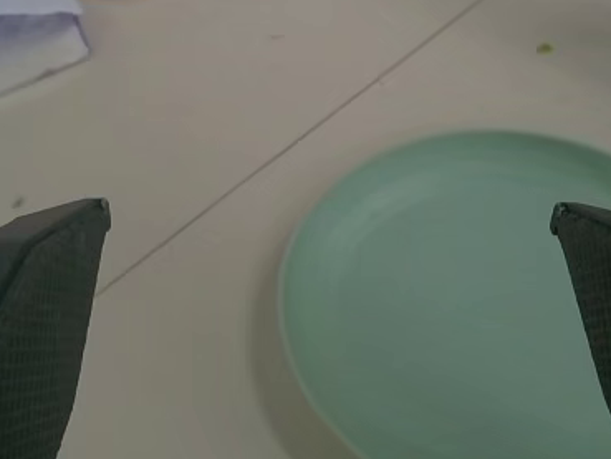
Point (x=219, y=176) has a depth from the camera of 37 centimeters.
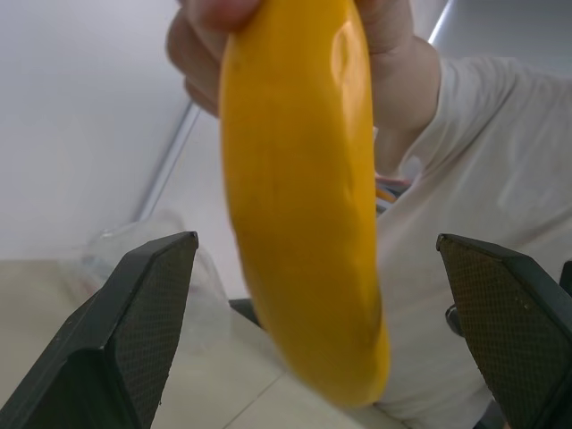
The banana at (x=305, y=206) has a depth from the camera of 7 centimeters.
